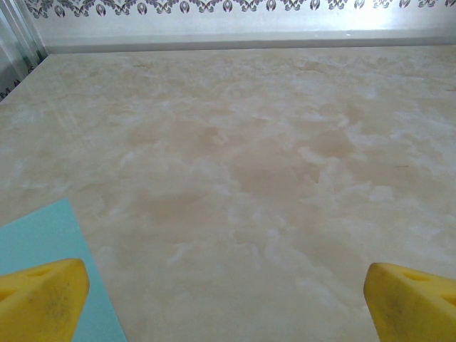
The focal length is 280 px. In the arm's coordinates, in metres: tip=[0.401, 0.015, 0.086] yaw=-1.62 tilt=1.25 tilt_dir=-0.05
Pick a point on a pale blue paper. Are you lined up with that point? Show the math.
Pale blue paper: at (45, 236)
Going straight down, the gripper lands at: (226, 339)
Gap right in the image ≈ -0.125 m
Gap up in the image ≈ 0.063 m
Image right, in the arm's axes = (cos(yaw), sin(yaw)) = (cos(-1.62), sin(-1.62)) = (-0.049, -0.999)
Image up, in the arm's axes = (-sin(yaw), cos(yaw)) = (0.999, -0.049)
Move = gap right × image right + gap up × image up = -0.125 × (-0.049, -0.999) + 0.063 × (0.999, -0.049) = (0.069, 0.122) m
Goal = tip + move = (0.401, 0.015) + (0.069, 0.122) = (0.470, 0.137) m
Distance to move = √(0.069² + 0.122²) = 0.140 m
Lined up (within 0.02 m)? 0.140 ≥ 0.02, so no
